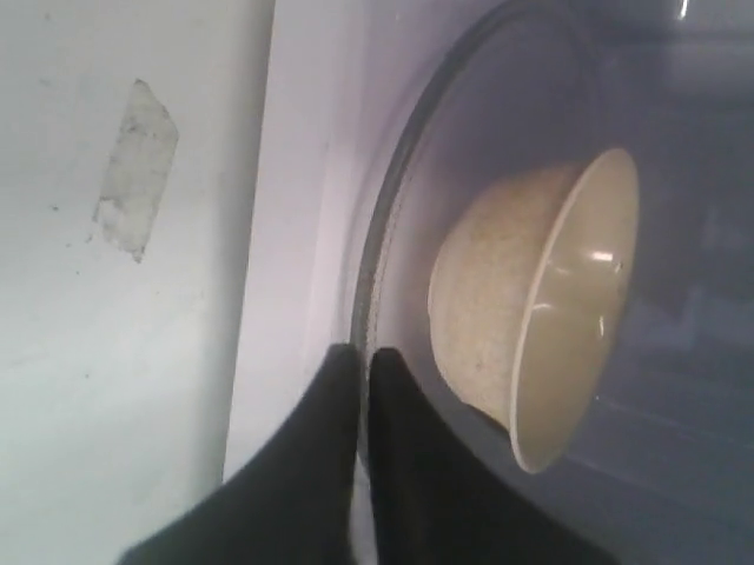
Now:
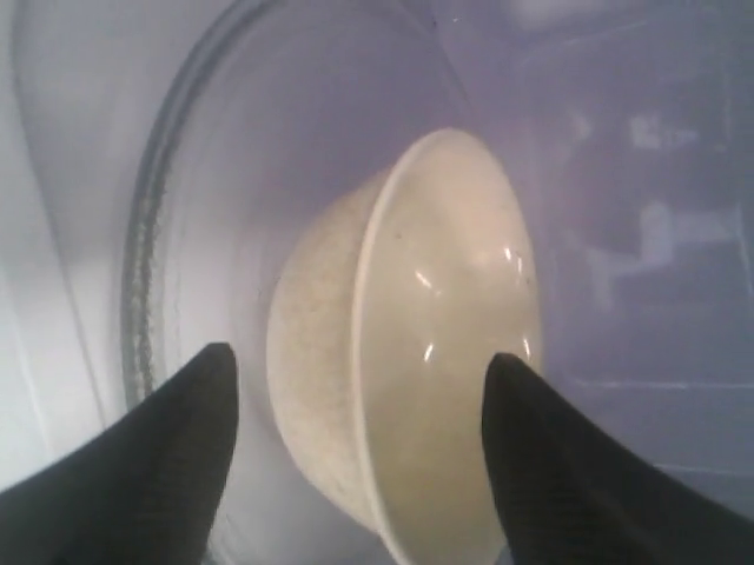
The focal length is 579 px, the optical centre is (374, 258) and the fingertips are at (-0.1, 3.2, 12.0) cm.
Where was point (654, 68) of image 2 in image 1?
out of view
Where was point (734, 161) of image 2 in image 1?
out of view
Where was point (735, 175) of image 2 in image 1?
out of view
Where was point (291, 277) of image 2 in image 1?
[484, 214]
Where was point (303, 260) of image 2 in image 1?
[498, 204]
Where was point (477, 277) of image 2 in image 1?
[586, 269]
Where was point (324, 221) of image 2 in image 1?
[516, 184]
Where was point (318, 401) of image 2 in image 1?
[488, 300]
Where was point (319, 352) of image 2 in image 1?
[502, 268]
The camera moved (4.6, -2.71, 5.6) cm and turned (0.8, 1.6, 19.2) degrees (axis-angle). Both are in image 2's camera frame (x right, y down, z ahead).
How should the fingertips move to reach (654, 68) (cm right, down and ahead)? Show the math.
Match in image 1: out of view, so can't triangulate
Estimated depth: about 30.3 cm
Right of the camera: about 14.4 cm
Down from the camera: about -9.8 cm
From the fingertips = (right, down, depth) - fingertips = (14.4, -9.8, 30.3) - (-0.1, 3.2, 12.0) = (14.5, -13.0, 18.3) cm
Would closing now pinch that exact spot? no
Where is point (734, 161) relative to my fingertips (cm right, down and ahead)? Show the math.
Match in image 1: out of view, so can't triangulate
Estimated depth: about 29.8 cm
Right of the camera: about 18.3 cm
Down from the camera: about -4.9 cm
From the fingertips = (right, down, depth) - fingertips = (18.3, -4.9, 29.8) - (-0.1, 3.2, 12.0) = (18.4, -8.1, 17.8) cm
Would closing now pinch that exact spot? no
